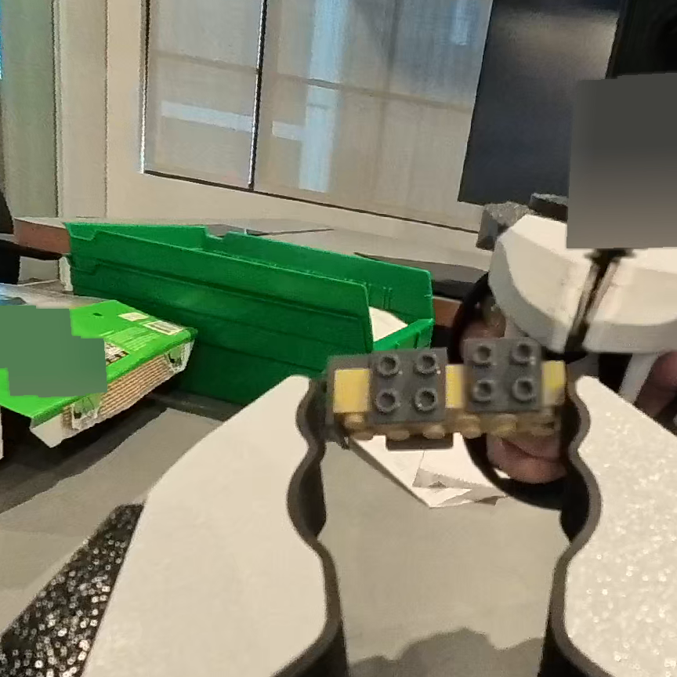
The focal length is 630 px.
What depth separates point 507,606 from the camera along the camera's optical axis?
0.317m

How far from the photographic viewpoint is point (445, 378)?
5.06 inches

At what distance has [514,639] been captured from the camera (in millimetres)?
288

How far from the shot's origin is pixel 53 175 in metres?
4.274

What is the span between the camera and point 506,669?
0.876 feet

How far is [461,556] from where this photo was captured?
363 millimetres

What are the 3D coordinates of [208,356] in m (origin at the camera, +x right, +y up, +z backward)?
(-0.106, -0.022, -0.584)

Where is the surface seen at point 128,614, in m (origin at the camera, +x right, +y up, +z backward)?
(-0.024, -0.033, -0.076)

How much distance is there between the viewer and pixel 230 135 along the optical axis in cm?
445.7

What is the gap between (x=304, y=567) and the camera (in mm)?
80

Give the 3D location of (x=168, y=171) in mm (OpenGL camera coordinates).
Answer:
(-1041, 1036, -4578)

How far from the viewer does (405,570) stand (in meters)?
0.343
